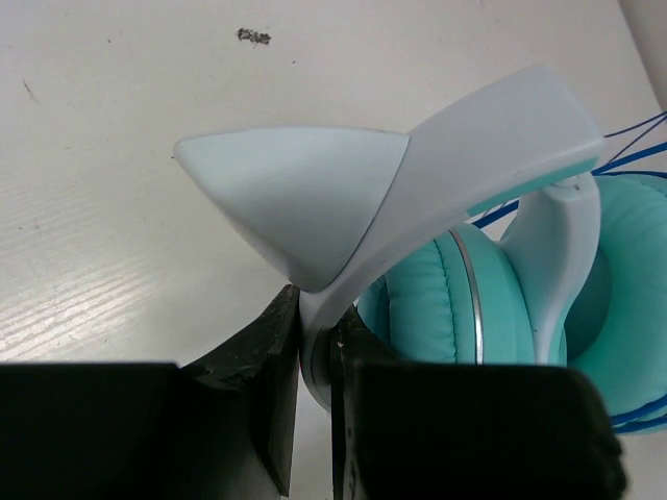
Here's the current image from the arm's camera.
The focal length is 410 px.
- From where this photo was taken, how far away is the spot at pixel 592,92?
- 530 mm.
- As seen in the photo, which lies farther from the camera: the spot at pixel 201,153 or the spot at pixel 72,56?
- The spot at pixel 72,56.
- dist the teal ear cups at 500,302 to the spot at pixel 201,153?
- 80 mm.
- Distance of the spot at pixel 208,92 relative to the spot at pixel 262,217?
- 278 mm.
- Tell me which of the teal ear cups at 500,302 and the spot at pixel 208,92 is more distant from the lens.
- The spot at pixel 208,92.
- Could you tell me how far apart the spot at pixel 137,119 and the spot at pixel 592,92 really are?
- 548 mm.
- Let me know the depth of the spot at pixel 565,120.
- 73 mm.
